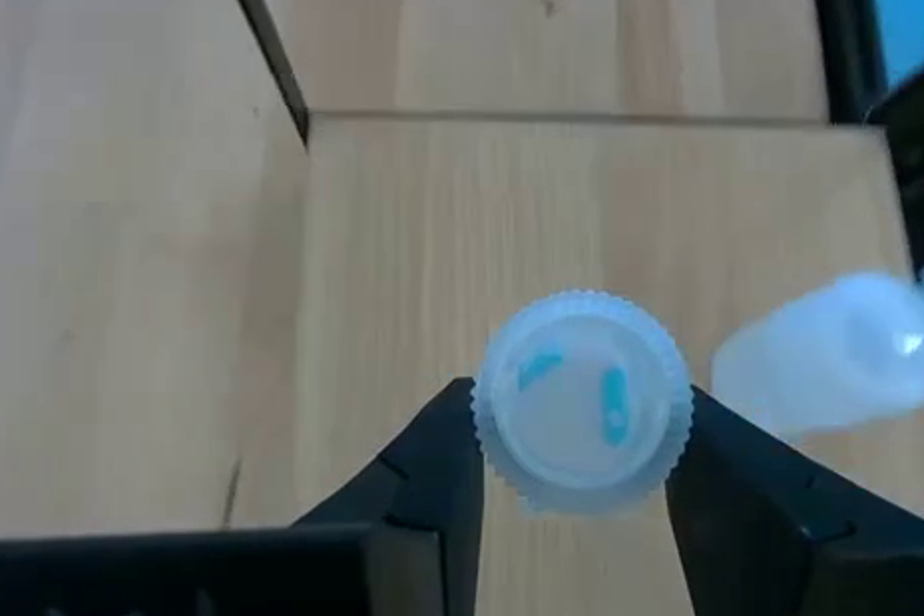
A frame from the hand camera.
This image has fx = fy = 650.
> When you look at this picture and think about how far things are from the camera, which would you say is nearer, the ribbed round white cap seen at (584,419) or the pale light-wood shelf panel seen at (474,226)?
ribbed round white cap
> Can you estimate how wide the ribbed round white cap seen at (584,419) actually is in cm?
3.2
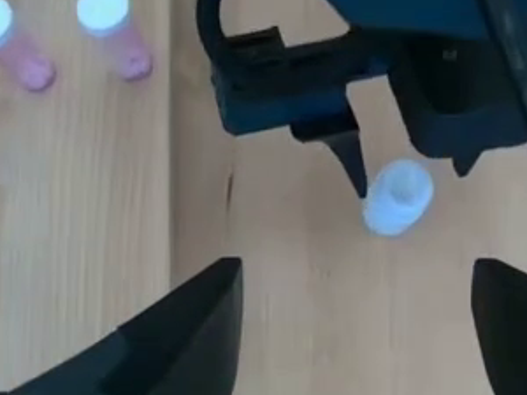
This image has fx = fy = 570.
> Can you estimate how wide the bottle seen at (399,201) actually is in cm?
3.7
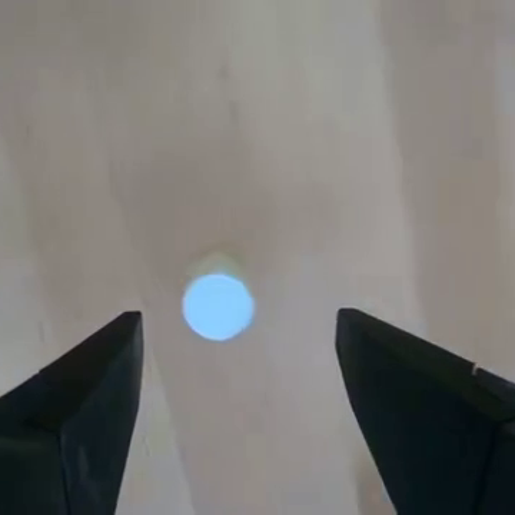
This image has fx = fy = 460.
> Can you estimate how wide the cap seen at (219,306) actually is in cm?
2.7
